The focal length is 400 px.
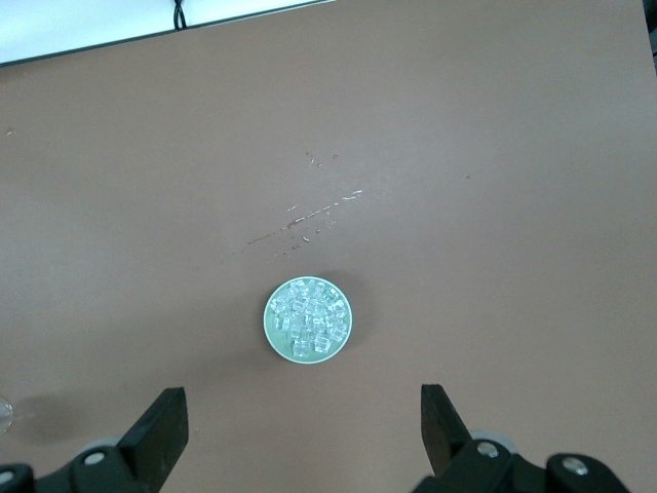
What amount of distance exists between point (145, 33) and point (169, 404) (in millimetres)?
673

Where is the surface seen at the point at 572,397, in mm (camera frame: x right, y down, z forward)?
(420, 261, 684)

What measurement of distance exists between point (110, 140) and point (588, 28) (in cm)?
80.5

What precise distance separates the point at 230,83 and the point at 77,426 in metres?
0.614

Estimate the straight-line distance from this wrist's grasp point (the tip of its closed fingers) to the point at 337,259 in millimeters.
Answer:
494

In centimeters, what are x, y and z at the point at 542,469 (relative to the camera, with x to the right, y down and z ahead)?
(5.5, 5.8, 10.3)

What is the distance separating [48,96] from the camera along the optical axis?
62.2cm

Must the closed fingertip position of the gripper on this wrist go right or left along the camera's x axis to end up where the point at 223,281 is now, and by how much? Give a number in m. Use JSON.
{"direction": "left", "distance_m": 0.165}

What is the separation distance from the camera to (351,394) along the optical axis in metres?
0.667

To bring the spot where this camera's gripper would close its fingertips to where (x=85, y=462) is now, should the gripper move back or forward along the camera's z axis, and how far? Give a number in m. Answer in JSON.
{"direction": "back", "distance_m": 0.063}

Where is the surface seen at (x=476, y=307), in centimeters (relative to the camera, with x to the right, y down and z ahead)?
(24.7, 10.0, 66.9)

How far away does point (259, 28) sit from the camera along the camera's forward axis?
0.632m

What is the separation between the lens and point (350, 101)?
644mm

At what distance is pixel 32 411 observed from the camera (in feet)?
2.111

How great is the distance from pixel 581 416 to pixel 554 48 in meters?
0.630

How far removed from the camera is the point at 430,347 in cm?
66.9

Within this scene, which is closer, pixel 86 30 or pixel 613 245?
pixel 86 30

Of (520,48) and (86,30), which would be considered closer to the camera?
(86,30)

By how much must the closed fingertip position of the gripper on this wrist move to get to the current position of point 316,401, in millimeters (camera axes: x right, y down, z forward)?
(-13, 197, 500)

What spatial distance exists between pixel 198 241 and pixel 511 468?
0.607 m

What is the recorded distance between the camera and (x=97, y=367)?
645 mm

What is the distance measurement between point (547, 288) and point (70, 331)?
79.7cm

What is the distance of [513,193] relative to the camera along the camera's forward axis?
2.175ft

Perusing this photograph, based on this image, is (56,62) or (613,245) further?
(613,245)

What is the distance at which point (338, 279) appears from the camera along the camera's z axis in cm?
65.7
